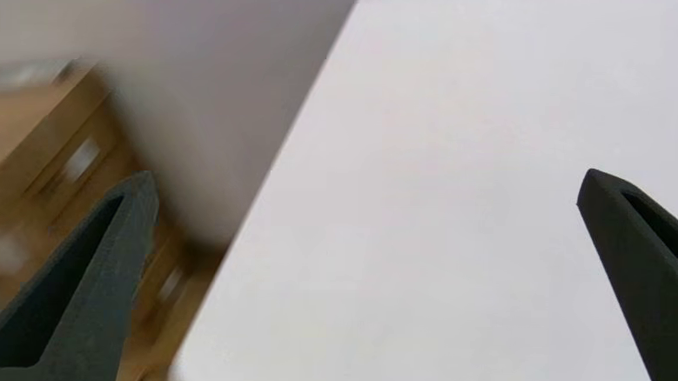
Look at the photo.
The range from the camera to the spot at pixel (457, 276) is 38.9cm.
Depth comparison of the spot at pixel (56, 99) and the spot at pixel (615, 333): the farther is the spot at pixel (56, 99).
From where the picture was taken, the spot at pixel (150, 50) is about 98.7cm away.
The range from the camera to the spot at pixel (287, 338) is 38.3cm.
